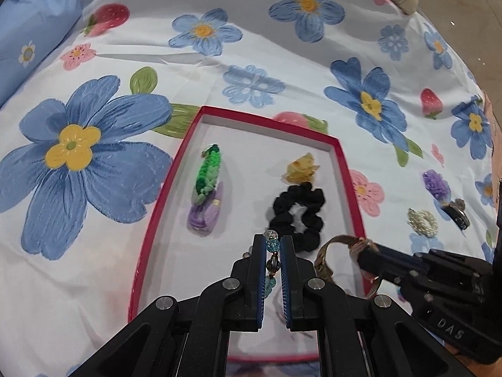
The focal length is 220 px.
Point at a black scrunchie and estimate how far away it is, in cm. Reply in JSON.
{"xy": [300, 194], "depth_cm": 23.7}
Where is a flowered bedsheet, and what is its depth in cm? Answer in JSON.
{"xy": [286, 37], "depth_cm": 39.2}
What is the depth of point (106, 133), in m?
0.21
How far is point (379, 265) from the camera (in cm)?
14.4
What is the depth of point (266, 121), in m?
0.31
